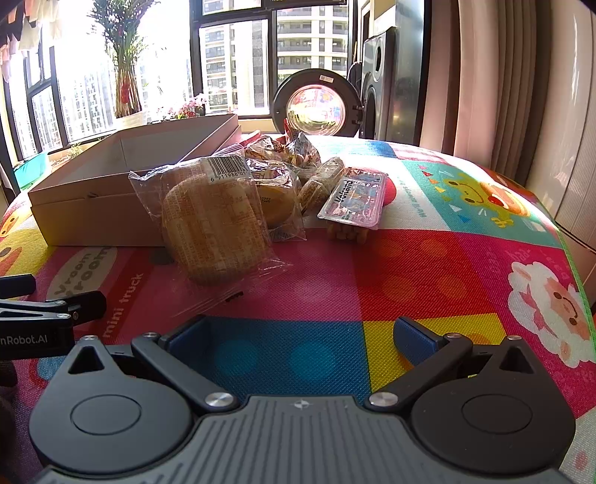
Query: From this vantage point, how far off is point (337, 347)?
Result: 14.2 centimeters
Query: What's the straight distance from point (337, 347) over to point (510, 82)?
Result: 65.5 centimeters
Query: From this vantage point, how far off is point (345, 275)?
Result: 18.8 centimeters
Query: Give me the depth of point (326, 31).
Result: 188.9 centimeters
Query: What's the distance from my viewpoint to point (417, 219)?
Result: 24.6 centimeters
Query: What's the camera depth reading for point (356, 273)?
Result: 18.9 centimeters
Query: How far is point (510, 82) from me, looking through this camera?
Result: 40.0 centimeters
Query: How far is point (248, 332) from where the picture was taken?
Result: 15.1 centimeters
